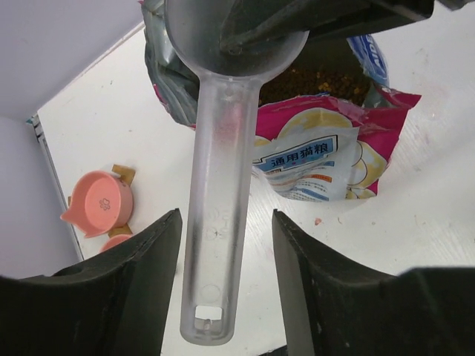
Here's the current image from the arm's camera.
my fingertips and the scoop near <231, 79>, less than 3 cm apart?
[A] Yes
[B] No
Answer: [B]
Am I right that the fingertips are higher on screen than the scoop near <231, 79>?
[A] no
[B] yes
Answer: [A]
